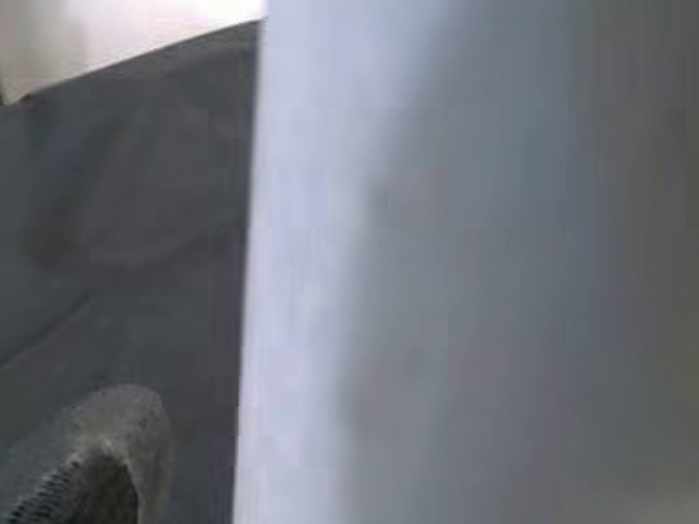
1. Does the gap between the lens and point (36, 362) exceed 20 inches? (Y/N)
N
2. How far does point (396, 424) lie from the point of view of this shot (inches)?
It's roughly 2.3 inches from the lens.
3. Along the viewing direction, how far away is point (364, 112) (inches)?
Close to 2.0 inches.
